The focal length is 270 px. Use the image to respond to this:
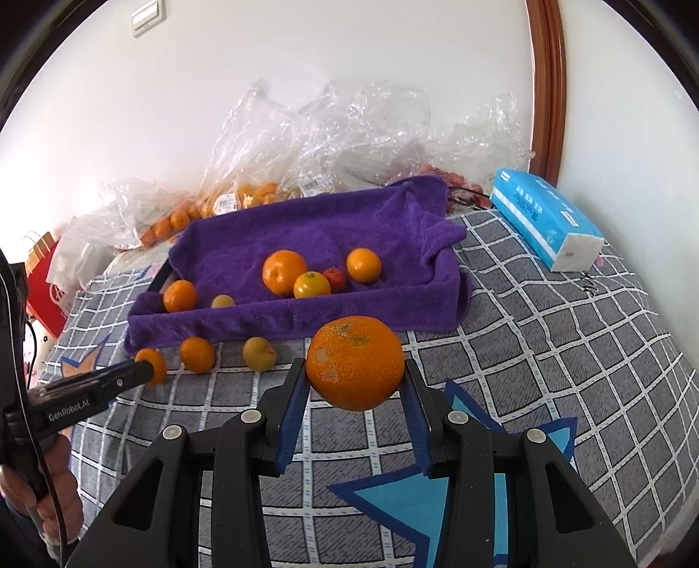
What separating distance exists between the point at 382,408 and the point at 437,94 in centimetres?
51.8

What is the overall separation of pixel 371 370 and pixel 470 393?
0.353 ft

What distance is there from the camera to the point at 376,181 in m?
0.375

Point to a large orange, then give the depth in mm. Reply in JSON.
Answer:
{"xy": [355, 362], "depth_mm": 98}

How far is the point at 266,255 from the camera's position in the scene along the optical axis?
30.9cm

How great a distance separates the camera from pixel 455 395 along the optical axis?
16.8 cm

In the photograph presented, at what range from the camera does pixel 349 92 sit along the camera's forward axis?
378mm

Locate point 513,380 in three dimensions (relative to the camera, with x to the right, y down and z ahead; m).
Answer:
(0.115, 0.060, 0.165)

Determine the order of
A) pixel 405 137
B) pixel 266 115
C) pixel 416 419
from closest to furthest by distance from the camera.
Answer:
1. pixel 416 419
2. pixel 405 137
3. pixel 266 115

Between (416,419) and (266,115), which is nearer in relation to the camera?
(416,419)

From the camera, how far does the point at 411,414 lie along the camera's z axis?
88mm

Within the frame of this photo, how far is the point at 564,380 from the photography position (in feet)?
0.504

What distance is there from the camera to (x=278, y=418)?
0.075 meters

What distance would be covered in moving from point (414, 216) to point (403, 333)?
15.0 cm

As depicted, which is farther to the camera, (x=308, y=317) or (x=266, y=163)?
(x=266, y=163)

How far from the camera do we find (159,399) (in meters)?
0.181

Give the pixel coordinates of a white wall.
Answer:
[305,65]

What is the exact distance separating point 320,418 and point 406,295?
108 mm

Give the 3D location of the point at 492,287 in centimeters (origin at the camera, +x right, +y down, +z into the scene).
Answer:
(13.6, -1.0, 24.2)
